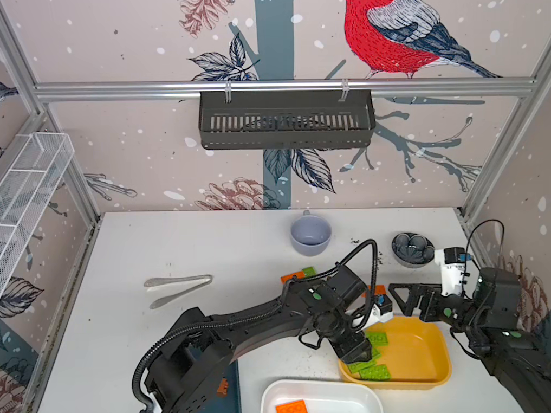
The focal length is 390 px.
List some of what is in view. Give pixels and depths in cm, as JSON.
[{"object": "orange flat lego plate", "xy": [296, 408], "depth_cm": 84.9}, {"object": "green long lego brick", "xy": [381, 371], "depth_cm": 89.8}, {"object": "white wire mesh basket", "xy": [2, 234], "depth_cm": 77.6}, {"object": "lavender plastic cup", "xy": [311, 234], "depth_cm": 115.3}, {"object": "metal tongs", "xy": [208, 278], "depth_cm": 108.6}, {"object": "black hanging wire basket", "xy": [237, 121], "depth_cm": 110.3}]
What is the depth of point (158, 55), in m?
0.931
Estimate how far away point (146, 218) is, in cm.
123.6
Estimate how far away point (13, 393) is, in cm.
89.0
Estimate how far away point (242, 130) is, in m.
1.083
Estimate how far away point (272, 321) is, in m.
0.592
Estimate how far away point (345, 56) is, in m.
0.941
